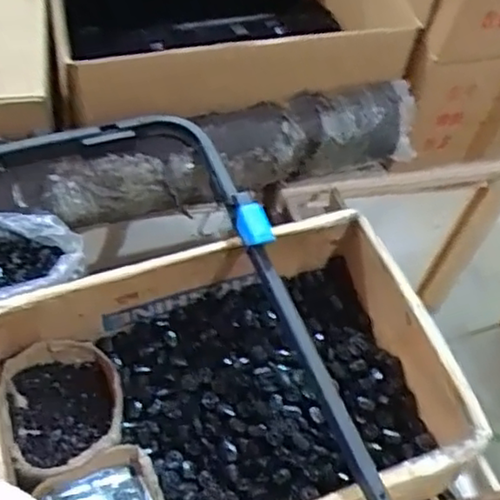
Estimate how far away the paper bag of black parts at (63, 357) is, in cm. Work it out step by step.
Edge pixels: (42, 341), (41, 481)
True size ≈ 17.6 cm
Apparent size = √((42 − 41)² + (481 − 341)²) = 140 px
Focal length ≈ 660 px
Distance = focal length × true size / apparent size = 660 × 17.6 / 140 = 83.0 cm
